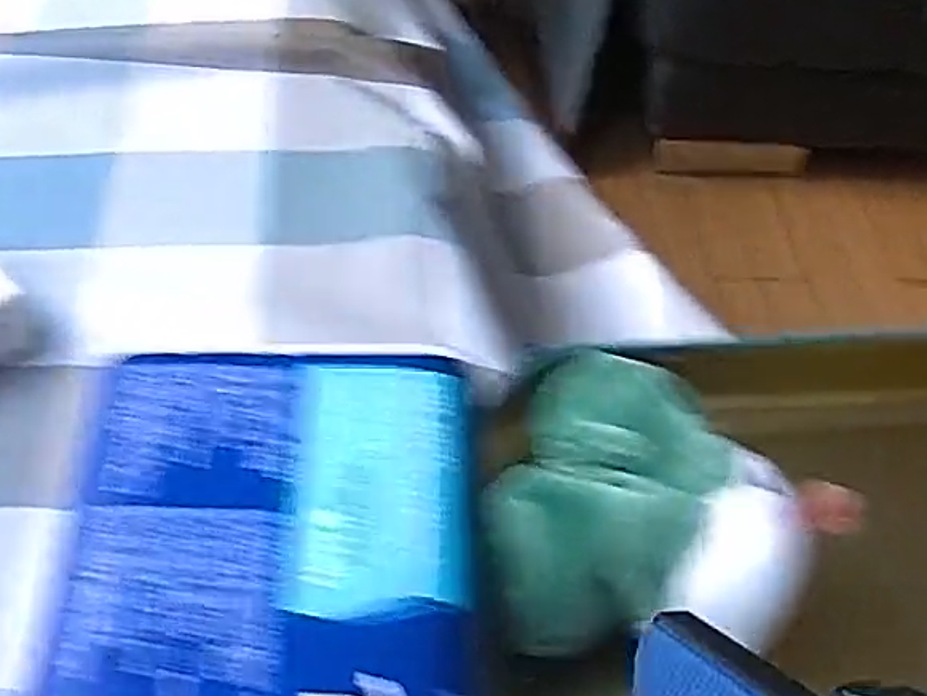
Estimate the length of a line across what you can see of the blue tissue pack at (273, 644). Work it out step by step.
Actual span: about 9.0 cm
Opposite edges: (46, 631), (481, 656)
Apparent span = sqrt((481 - 46)^2 + (656 - 631)^2) = 436 px
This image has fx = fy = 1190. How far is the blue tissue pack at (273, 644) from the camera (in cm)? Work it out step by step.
Distance from the camera = focal length * actual span / apparent span = 1190 * 9.0 / 436 = 24.6 cm
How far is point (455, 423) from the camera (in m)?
0.282
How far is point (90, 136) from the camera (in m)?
0.483
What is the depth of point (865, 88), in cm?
99.3
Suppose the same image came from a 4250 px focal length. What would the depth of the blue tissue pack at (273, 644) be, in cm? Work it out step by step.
Distance from the camera = focal length * actual span / apparent span = 4250 * 9.0 / 436 = 87.7 cm
